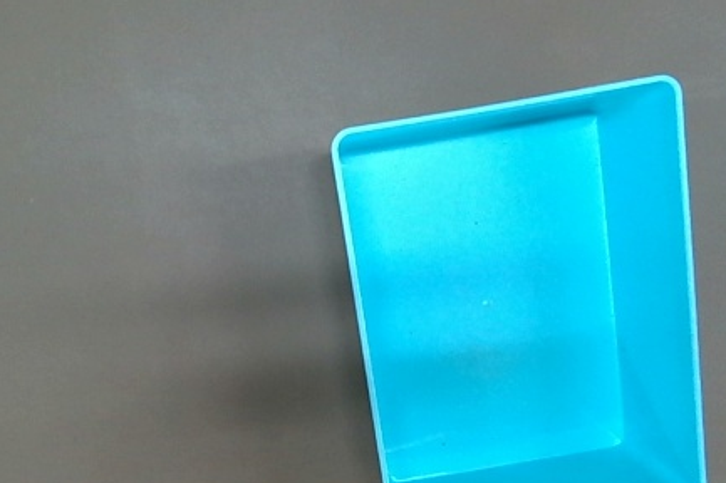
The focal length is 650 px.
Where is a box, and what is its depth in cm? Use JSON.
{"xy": [492, 294], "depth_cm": 55.9}
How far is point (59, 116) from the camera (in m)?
0.532
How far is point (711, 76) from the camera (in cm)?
53.4
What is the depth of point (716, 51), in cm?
53.1
